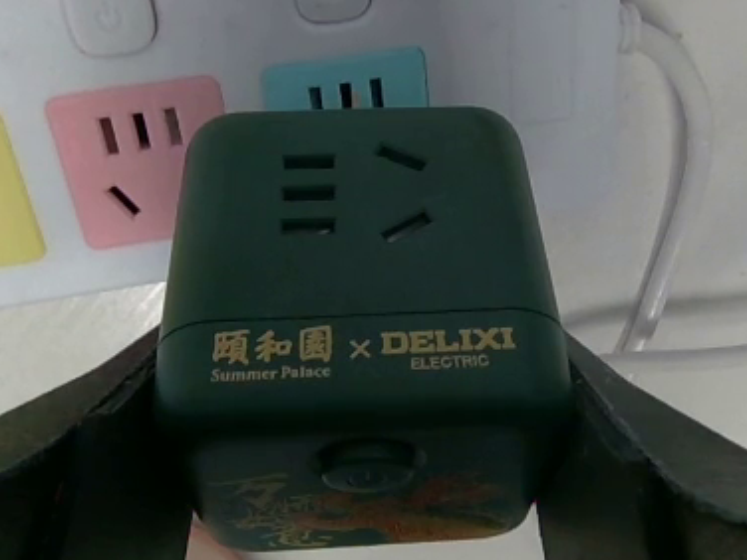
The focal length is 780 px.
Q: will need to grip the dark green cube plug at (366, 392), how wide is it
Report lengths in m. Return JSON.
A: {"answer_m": 0.054}
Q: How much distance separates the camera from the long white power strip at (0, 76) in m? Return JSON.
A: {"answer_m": 0.145}
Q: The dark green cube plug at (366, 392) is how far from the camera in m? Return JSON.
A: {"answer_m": 0.098}
